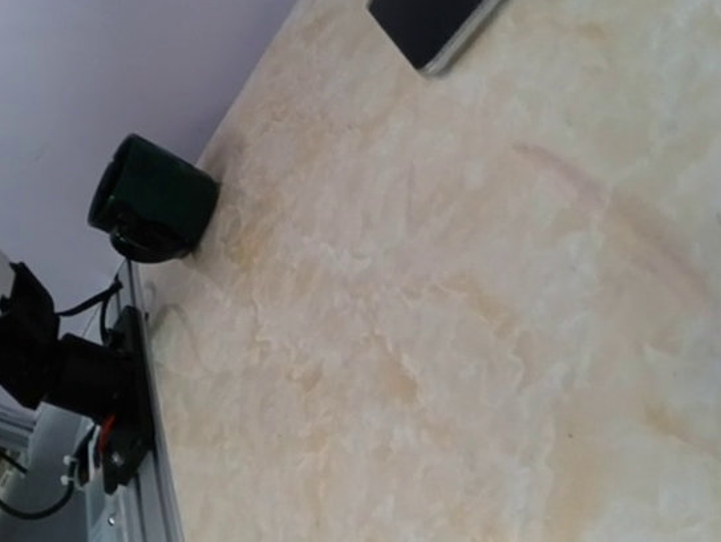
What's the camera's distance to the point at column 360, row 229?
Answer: The camera is 375 millimeters from the point at column 360, row 229.
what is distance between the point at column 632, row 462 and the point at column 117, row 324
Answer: 541 millimeters
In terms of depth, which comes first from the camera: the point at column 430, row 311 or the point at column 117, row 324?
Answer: The point at column 430, row 311.
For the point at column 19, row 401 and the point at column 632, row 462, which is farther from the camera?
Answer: That would be the point at column 19, row 401.
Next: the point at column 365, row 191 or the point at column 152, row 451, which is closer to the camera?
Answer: The point at column 365, row 191.
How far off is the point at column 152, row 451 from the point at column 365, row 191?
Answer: About 253 millimeters, straight-line.
